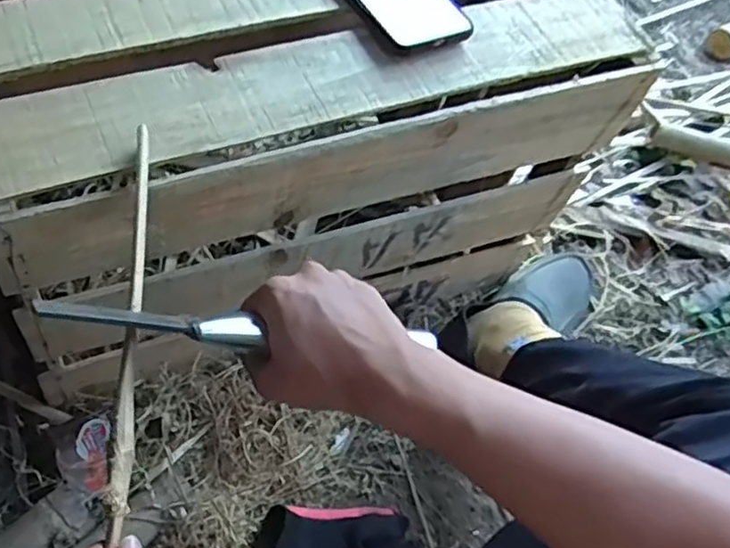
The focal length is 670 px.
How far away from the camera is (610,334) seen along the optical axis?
949 millimetres

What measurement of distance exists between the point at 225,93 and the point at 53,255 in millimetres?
187

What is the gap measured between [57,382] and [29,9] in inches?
13.82

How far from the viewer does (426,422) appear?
1.237ft

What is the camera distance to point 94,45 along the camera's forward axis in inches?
20.91

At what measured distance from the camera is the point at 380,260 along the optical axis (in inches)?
28.73

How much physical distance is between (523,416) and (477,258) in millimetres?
518

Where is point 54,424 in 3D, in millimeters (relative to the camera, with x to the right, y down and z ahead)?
(-337, 164, 665)

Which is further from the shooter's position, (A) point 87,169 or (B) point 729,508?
(A) point 87,169

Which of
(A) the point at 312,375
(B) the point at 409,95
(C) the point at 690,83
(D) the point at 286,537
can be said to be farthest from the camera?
(C) the point at 690,83

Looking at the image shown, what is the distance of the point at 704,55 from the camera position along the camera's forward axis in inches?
53.39

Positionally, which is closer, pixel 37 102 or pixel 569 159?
pixel 37 102

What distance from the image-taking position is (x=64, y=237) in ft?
1.551

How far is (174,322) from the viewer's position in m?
0.389

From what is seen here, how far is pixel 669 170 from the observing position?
3.875 feet

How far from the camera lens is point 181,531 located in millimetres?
632

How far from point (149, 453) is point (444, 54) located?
1.568 feet

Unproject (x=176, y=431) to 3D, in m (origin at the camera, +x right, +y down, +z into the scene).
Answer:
(-0.205, 0.172, 0.688)

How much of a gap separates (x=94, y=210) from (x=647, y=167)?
891 mm

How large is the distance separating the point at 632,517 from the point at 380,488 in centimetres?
42.8

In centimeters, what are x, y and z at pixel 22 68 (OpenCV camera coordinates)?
(-27.2, -16.4, 50.5)

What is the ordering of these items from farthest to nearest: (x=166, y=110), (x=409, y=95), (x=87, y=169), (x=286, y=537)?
(x=286, y=537), (x=409, y=95), (x=166, y=110), (x=87, y=169)

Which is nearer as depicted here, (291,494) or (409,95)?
(409,95)
